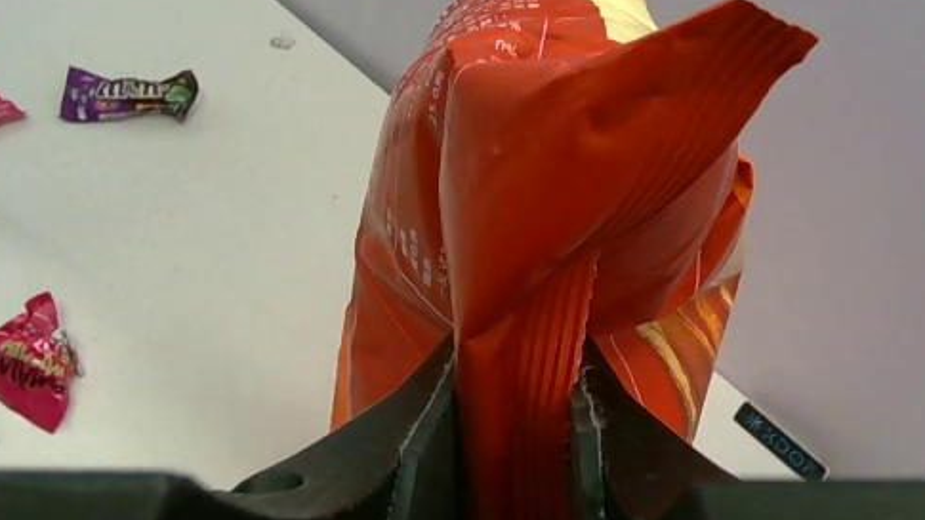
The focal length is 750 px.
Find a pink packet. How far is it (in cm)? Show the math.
Pixel: (23, 362)
Opposite edges: (4, 404), (58, 326)
Apparent span = sqrt((58 - 4)**2 + (404 - 326)**2) = 95 px
Real span ~ 7.2 cm
Depth = focal length * real span / apparent span = 750 * 7.2 / 95 = 56.8 cm
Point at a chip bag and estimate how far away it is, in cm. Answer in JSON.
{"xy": [561, 187], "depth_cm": 9.3}
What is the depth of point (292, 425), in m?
0.651
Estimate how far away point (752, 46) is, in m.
0.085
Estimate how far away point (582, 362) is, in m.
0.121
